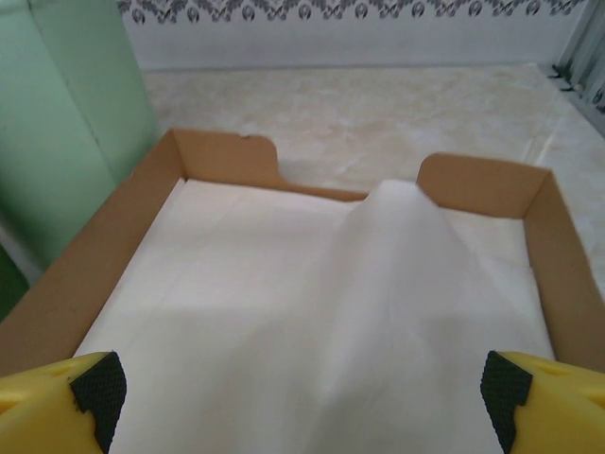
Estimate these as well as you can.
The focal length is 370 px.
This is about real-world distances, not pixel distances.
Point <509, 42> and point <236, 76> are 11.9 inches apart.
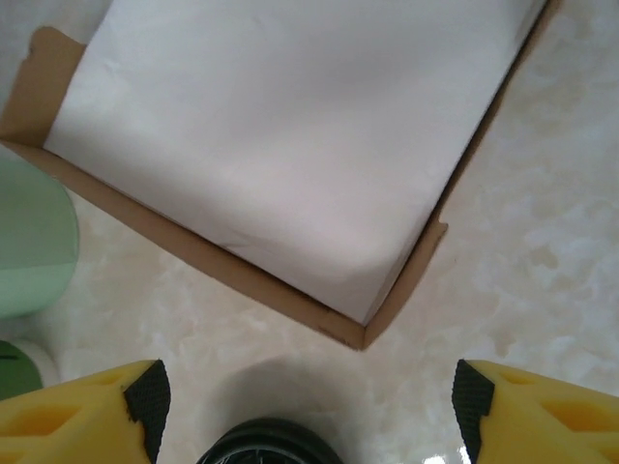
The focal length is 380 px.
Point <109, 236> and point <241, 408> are 5.3 inches apart.
